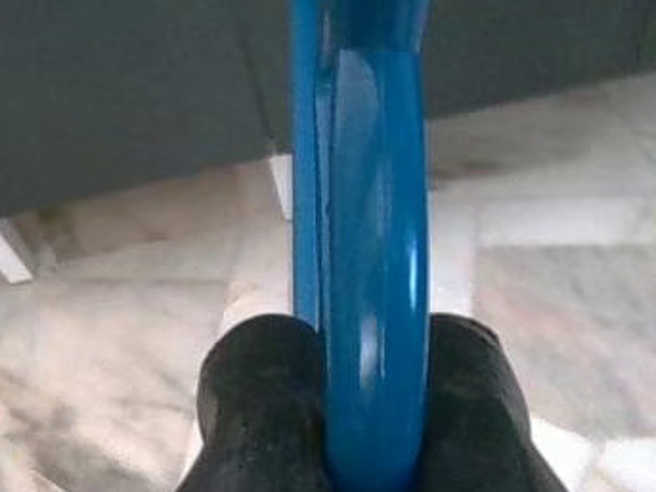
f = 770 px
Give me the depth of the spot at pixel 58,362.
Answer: 95.4 centimeters
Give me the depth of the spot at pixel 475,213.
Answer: 99.3 centimeters
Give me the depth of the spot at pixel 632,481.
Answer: 76.8 centimeters
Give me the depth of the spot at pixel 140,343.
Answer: 95.4 centimeters
